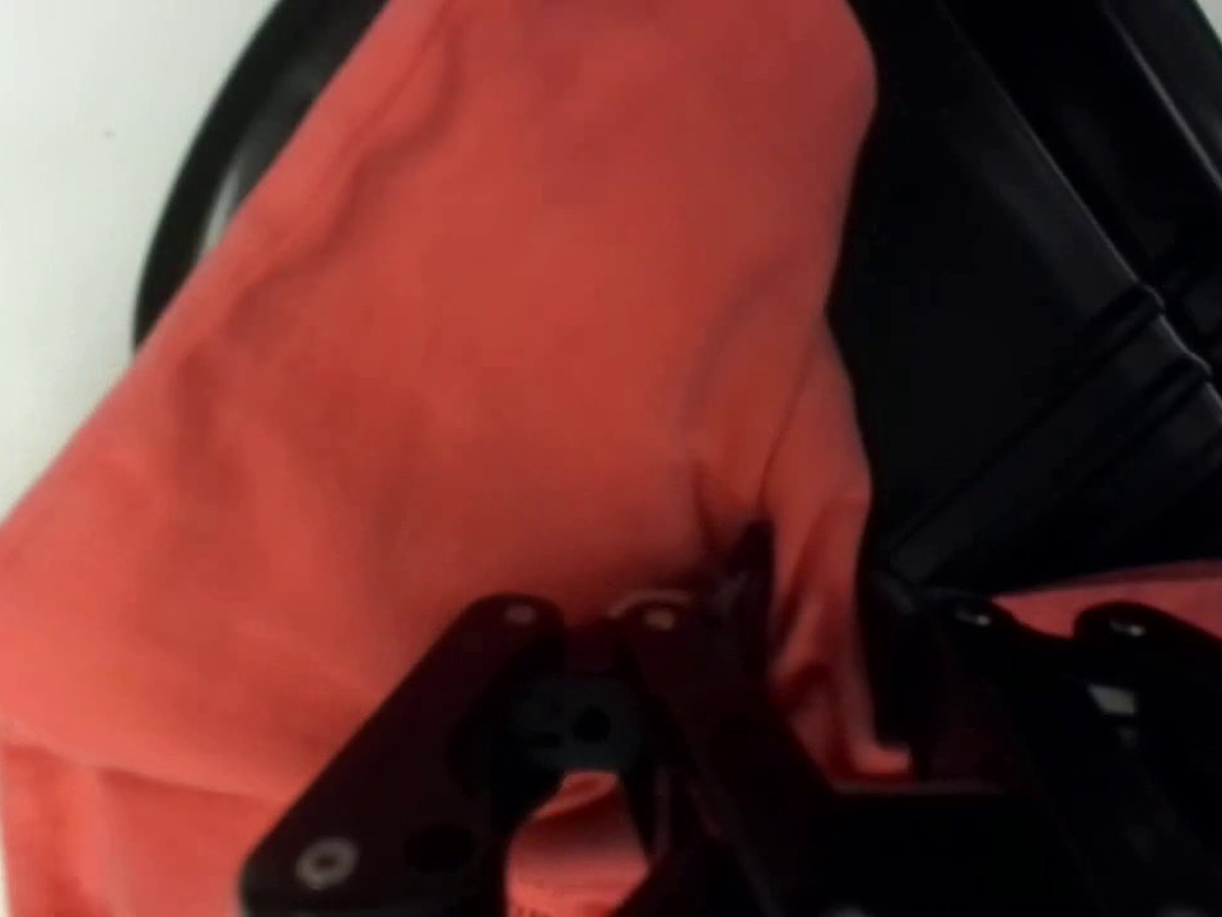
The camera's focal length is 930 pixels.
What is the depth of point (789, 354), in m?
0.144
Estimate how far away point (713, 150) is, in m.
0.139
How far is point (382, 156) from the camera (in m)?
0.135
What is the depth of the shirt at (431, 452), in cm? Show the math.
Actual size ≈ 12.3 cm
Opposite edges: (49, 469), (858, 435)
Size in pixels = √((858 - 49)² + (469 - 435)²) = 810 px
Distance from the camera = focal length · actual size / size in pixels = 930 · 12.3 / 810 = 14.1 cm
